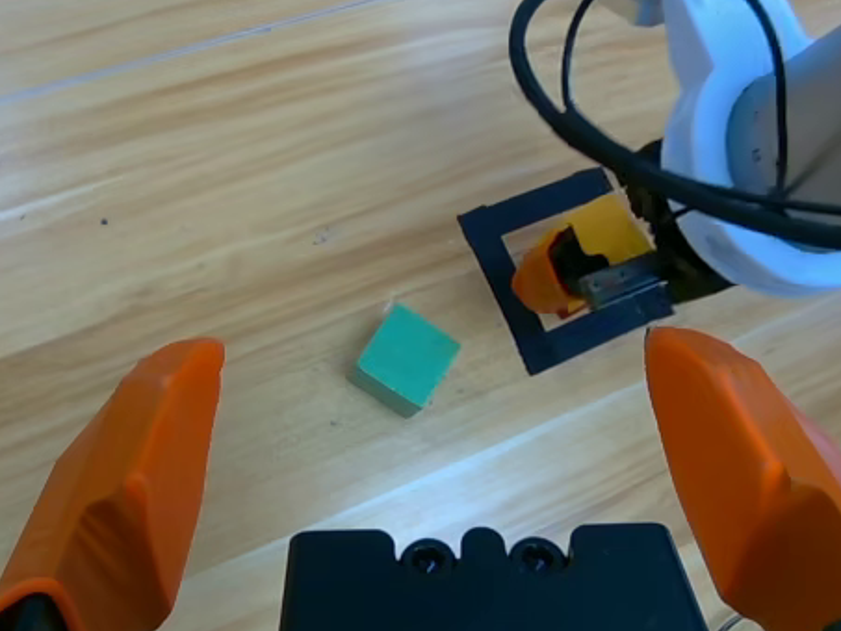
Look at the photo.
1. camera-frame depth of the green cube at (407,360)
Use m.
0.364 meters
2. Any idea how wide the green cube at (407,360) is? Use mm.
41 millimeters
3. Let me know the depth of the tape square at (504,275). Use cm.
42.8 centimeters
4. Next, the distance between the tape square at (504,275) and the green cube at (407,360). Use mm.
98 millimeters
